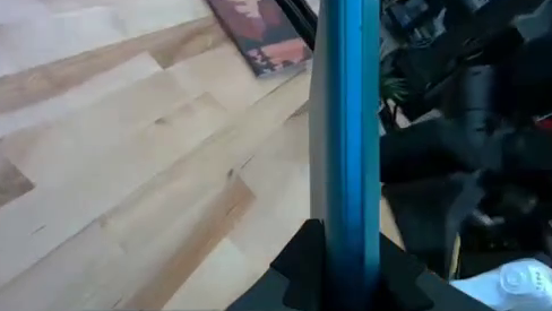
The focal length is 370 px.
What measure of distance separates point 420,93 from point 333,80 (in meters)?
0.612

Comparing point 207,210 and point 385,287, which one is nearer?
point 385,287

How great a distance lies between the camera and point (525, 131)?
0.805 feet

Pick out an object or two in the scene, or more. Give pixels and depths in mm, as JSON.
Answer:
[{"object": "blue strip", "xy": [344, 135], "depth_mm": 72}]

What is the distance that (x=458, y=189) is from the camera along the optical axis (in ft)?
0.681

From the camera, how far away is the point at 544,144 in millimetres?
229

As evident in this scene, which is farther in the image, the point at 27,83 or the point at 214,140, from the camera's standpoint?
the point at 214,140

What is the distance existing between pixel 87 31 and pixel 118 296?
284mm

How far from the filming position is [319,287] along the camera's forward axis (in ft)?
0.213

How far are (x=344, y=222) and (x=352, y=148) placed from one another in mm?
15

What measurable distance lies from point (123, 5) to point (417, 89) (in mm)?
468

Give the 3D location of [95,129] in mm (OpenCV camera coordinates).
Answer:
(-173, -25, 367)

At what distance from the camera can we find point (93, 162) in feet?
1.148

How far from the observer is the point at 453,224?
211 mm

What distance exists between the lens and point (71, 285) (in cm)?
29.1

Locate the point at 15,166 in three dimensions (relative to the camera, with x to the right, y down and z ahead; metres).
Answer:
(-0.209, 0.009, 0.308)

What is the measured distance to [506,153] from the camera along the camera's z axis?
0.794ft
